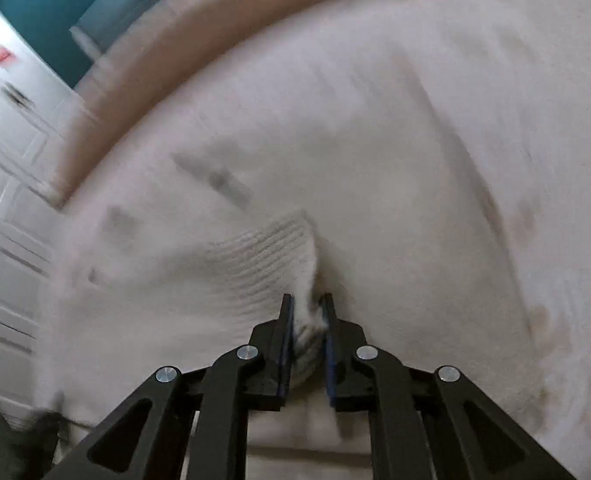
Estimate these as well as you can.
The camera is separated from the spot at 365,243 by 0.14 metres.
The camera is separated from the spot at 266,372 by 0.08 metres.
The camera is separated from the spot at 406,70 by 0.19 metres.
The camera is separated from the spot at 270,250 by 0.16 metres.
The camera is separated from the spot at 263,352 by 0.09 metres.
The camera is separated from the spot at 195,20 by 0.38 metres.
